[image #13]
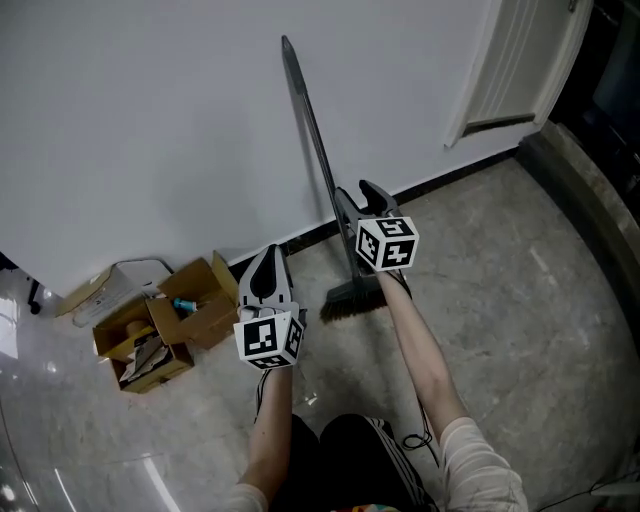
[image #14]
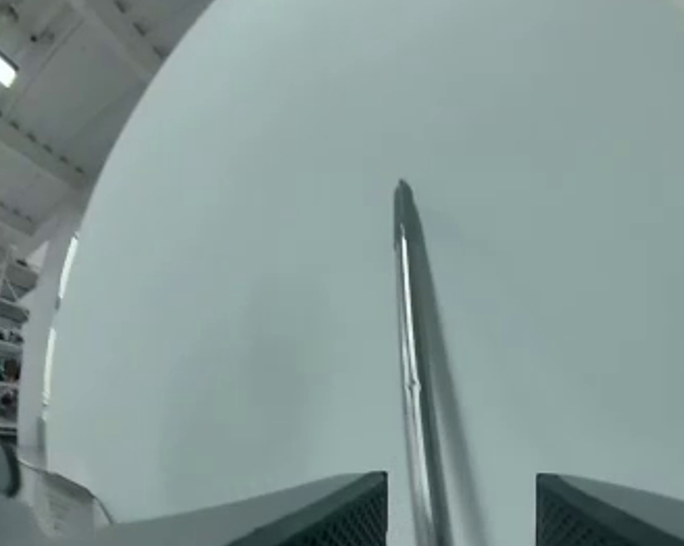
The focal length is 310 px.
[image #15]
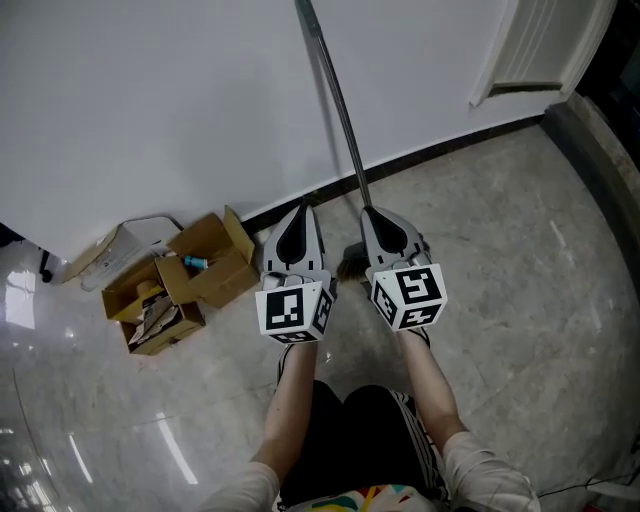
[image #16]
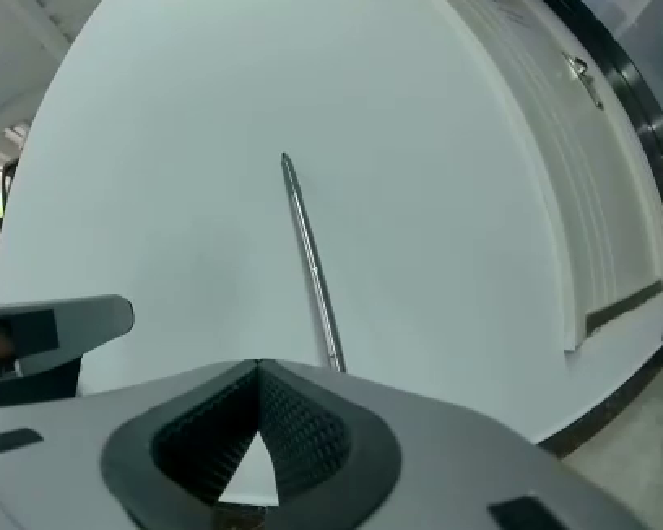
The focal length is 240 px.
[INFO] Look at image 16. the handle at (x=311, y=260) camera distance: 41 cm
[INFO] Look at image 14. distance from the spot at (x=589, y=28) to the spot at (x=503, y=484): 70 cm
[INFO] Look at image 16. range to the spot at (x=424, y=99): 51 cm
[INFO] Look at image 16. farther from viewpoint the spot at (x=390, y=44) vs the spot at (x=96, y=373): The spot at (x=390, y=44)
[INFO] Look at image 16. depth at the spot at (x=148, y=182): 37 cm
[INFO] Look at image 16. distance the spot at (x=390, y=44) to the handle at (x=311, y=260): 63 cm
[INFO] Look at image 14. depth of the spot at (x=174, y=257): 50 cm
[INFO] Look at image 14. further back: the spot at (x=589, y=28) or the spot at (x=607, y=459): The spot at (x=589, y=28)
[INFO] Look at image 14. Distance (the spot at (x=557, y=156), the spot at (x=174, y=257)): 54 cm
